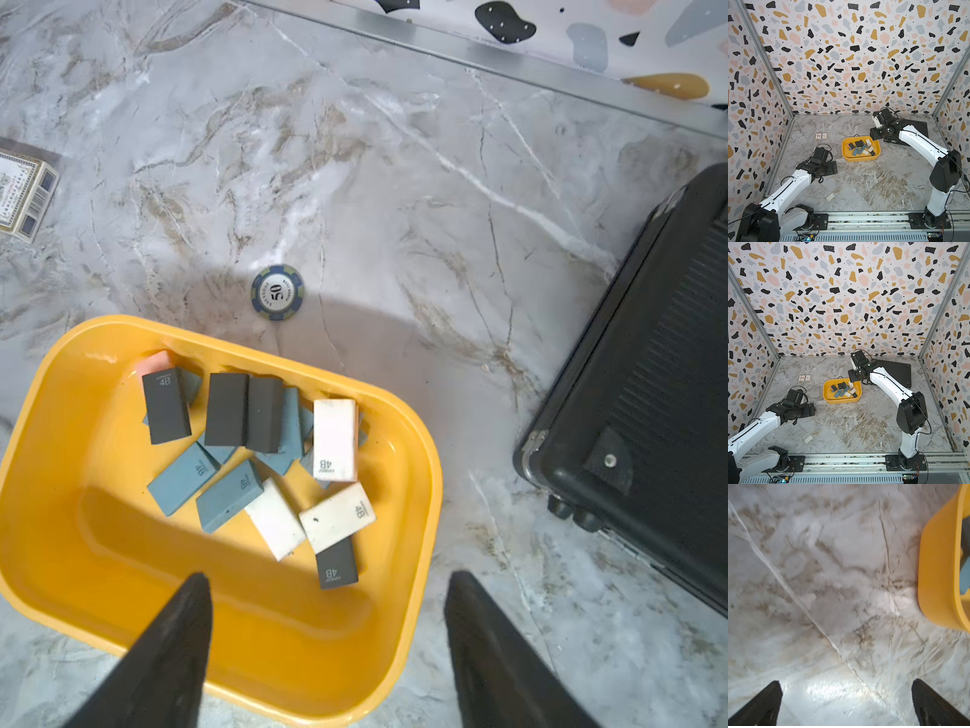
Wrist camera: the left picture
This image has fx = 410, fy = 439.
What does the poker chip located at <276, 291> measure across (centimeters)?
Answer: 4.0 centimeters
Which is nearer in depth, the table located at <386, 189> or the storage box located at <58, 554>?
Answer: The storage box
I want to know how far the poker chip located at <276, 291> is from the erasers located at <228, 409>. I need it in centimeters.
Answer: 9.2 centimeters
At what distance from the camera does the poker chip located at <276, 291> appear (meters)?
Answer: 0.306 meters
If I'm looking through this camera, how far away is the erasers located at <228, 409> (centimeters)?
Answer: 26.2 centimeters
